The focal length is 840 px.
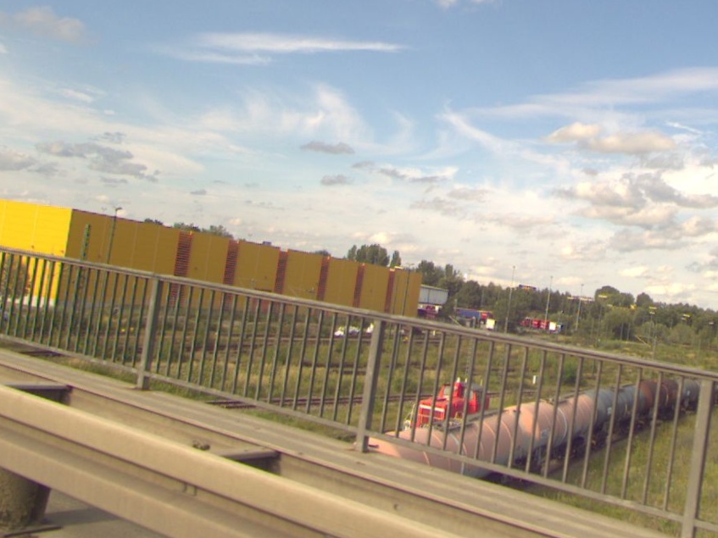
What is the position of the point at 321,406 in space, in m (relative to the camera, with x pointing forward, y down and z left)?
(67.17, 10.43, 2.64)

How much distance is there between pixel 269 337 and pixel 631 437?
226 feet

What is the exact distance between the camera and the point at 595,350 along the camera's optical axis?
5.06 metres

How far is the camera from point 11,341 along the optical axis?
8921 mm

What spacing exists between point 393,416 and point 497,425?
24537 millimetres

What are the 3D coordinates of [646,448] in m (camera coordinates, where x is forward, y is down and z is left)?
(63.15, 13.66, -22.60)

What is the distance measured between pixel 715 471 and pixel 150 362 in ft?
182

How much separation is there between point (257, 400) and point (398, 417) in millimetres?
10710

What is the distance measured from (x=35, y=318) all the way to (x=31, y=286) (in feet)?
0.97

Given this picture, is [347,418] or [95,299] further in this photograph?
[347,418]

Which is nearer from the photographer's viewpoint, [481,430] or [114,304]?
[114,304]

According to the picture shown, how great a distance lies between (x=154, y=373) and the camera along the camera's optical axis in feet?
25.3

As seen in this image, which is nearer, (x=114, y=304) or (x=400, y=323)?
(x=400, y=323)

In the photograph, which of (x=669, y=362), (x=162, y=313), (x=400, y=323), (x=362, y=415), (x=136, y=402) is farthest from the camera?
(x=362, y=415)

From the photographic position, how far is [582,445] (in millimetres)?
56589

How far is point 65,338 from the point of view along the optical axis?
858 cm

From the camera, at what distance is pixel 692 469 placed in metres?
55.6

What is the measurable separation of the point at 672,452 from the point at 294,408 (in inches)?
1135

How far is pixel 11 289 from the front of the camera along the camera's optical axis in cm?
922

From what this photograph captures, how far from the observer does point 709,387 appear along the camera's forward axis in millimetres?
4583

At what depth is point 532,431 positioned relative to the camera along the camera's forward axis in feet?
150

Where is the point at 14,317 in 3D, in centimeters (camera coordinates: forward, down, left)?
(906, 47, 337)

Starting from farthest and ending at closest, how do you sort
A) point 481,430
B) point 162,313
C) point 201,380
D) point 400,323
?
point 481,430 > point 162,313 > point 201,380 > point 400,323
